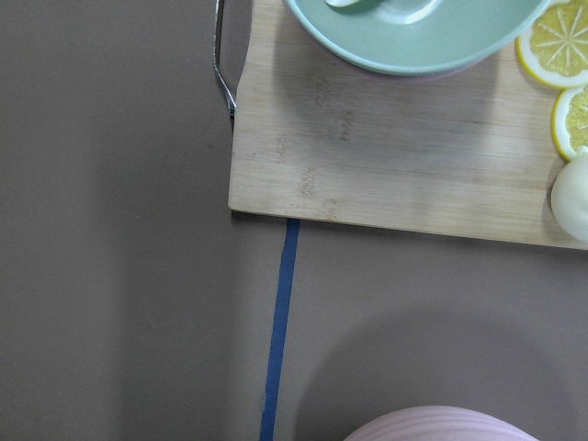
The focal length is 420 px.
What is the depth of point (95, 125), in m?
0.292
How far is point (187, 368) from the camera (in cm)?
31.0
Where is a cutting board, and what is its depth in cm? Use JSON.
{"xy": [452, 155], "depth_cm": 27.1}
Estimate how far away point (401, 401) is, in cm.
30.7
